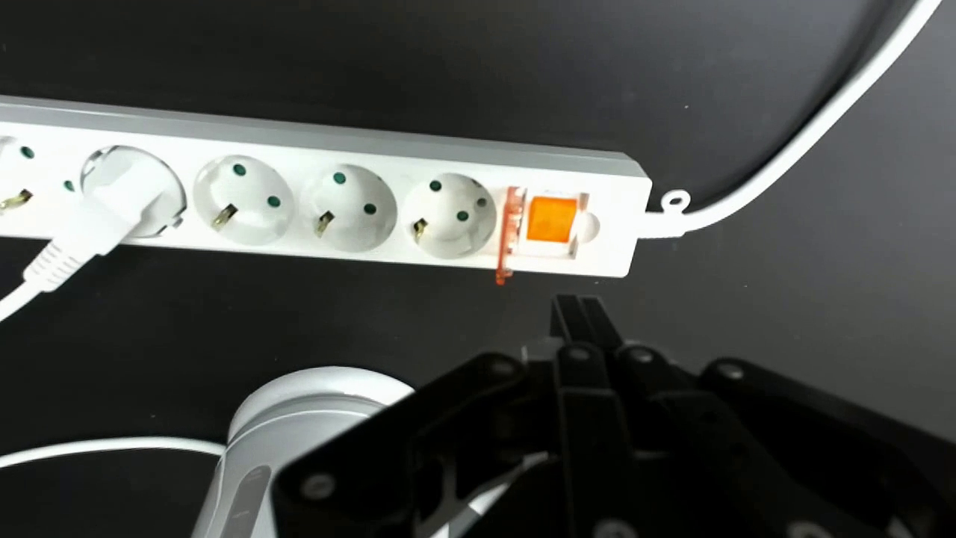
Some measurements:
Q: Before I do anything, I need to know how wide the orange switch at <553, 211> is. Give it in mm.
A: 19
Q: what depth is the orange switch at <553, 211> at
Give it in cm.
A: 23.5
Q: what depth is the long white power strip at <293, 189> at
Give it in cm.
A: 22.6
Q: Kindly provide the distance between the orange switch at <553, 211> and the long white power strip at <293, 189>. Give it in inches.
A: 4.3
